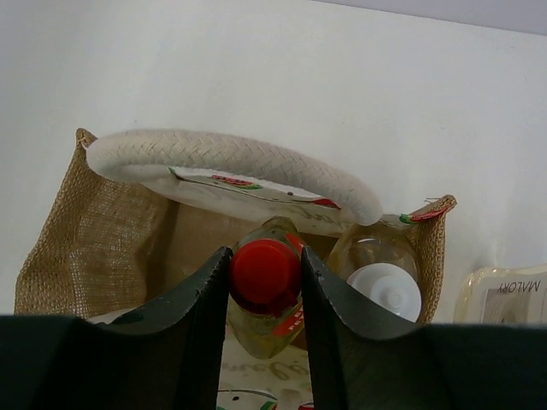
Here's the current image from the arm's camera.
does the spot at pixel (46, 49) sit closer to the lens than the spot at pixel (385, 202) does
A: Yes
B: No
Answer: B: No
Tell me the distance between the camera and the spot at pixel (212, 336).
A: 9.9 centimetres
B: 4.7 centimetres
C: 44.7 centimetres
D: 21.1 centimetres
Answer: A: 9.9 centimetres
In this photo, does the spot at pixel (532, 178) lie less than 24 centimetres from the point the shot was taken from?
A: No
B: Yes
Answer: A: No
Range to the spot at pixel (61, 176)?
A: 35.2 centimetres
B: 16.1 centimetres
Answer: A: 35.2 centimetres
